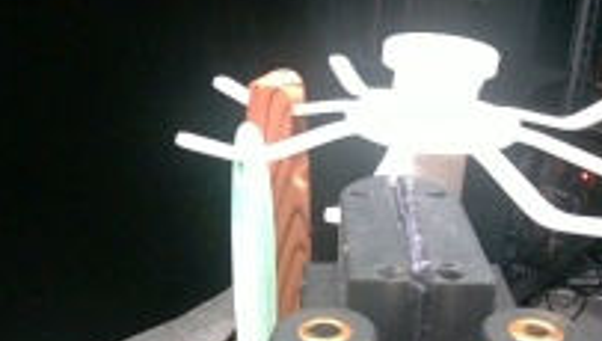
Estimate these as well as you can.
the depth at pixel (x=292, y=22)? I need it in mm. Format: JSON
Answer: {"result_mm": 1555}
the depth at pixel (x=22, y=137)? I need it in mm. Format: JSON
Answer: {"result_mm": 1225}
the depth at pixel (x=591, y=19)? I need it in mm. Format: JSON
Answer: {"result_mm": 1847}
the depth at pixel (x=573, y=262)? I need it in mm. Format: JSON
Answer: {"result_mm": 2000}
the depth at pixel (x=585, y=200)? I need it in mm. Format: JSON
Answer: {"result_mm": 1971}
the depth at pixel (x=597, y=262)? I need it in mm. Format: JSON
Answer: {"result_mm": 2046}
